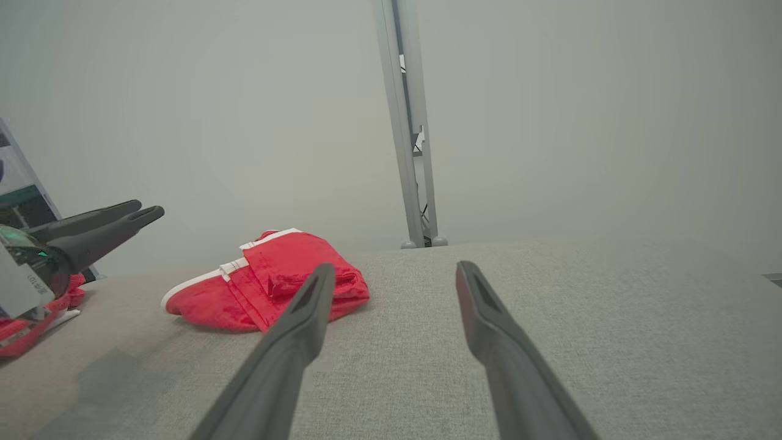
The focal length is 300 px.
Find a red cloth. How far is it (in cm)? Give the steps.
Pixel: (240, 304)
Edges: (165, 302), (355, 268)
Span in the image = sqrt((355 - 165)^2 + (302 - 268)^2) = 193 px
Real span ≈ 21.1 cm
Depth = focal length * real span / span in the image = 300 * 21.1 / 193 = 32.8 cm
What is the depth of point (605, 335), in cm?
23.3
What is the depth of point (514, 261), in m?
0.352
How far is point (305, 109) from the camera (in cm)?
63.4
